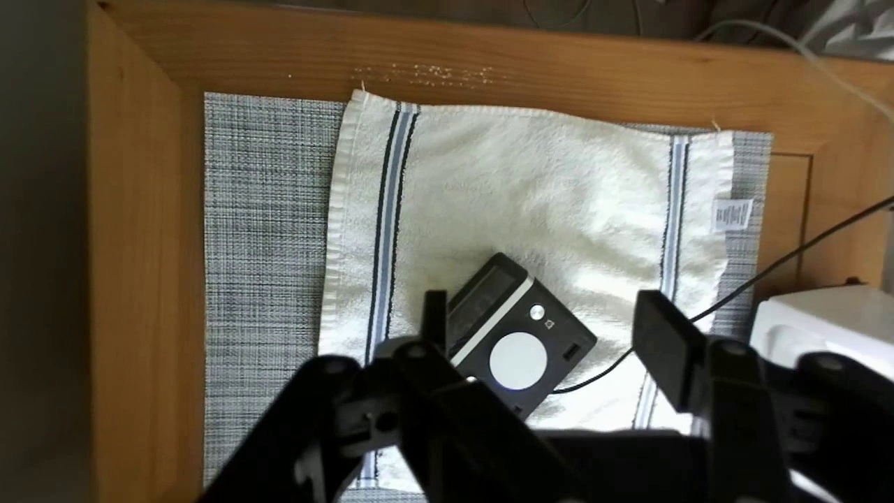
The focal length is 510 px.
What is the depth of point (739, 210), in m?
0.42
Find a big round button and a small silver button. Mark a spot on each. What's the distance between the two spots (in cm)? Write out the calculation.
Big round button: at (519, 351), depth ≈ 35.0 cm
Small silver button: at (538, 311), depth ≈ 34.9 cm
Offset in the image plane ≈ 3.0 cm
Depth offset = 35.0 - 34.9 = 0.1 cm
Distance = √(offset in the image plane² + depth offset²) = √(3.0² + 0.1²) = 3.0 cm
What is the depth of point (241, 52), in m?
0.37
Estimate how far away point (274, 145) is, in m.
0.38
